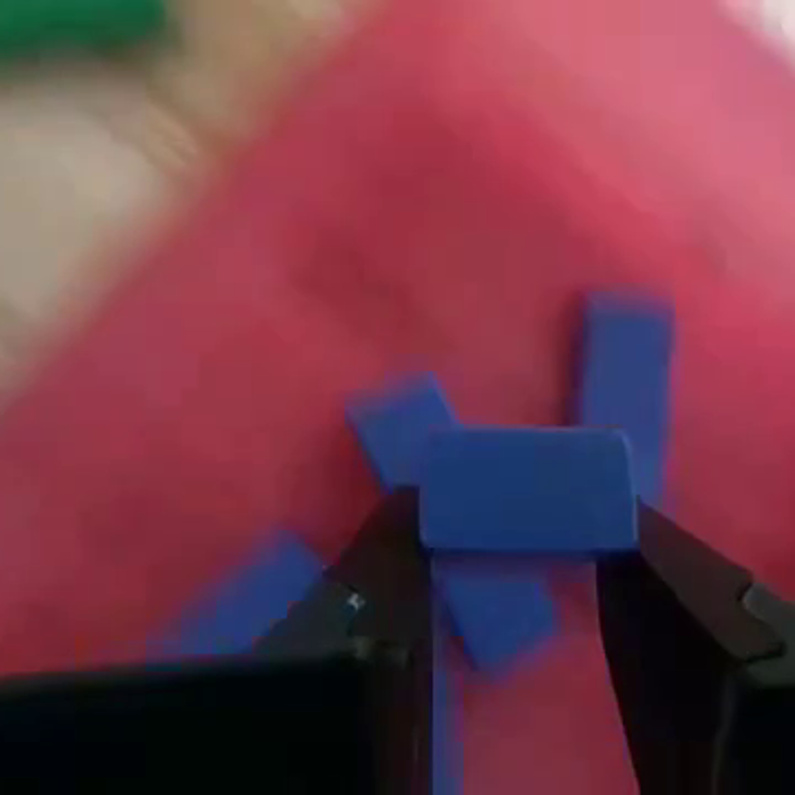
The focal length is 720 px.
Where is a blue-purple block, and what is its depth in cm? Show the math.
Pixel: (526, 491)
Edges: (418, 488), (634, 493)
Apparent size = √((634 - 418)² + (493 - 488)²) = 216 px
True size ≈ 2.4 cm
Depth = focal length · true size / apparent size = 720 · 2.4 / 216 = 8.0 cm
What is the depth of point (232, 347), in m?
0.191
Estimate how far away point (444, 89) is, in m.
0.209
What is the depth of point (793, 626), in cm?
6.7
